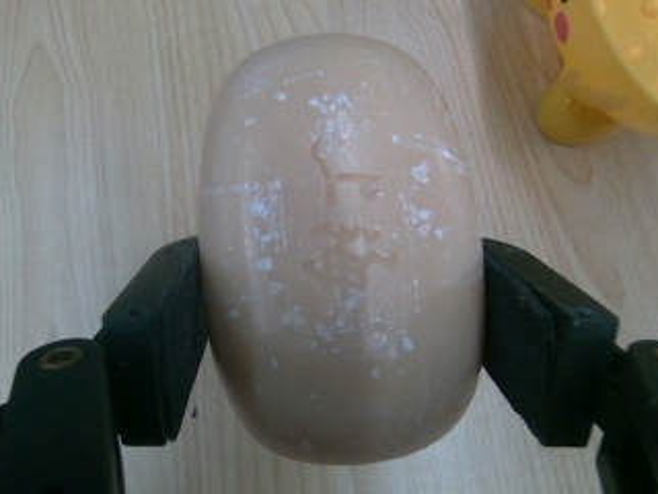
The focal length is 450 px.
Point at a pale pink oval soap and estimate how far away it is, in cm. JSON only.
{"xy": [340, 237], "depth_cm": 7.3}
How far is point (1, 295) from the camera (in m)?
0.179
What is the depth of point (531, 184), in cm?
17.4
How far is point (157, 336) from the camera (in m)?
0.067
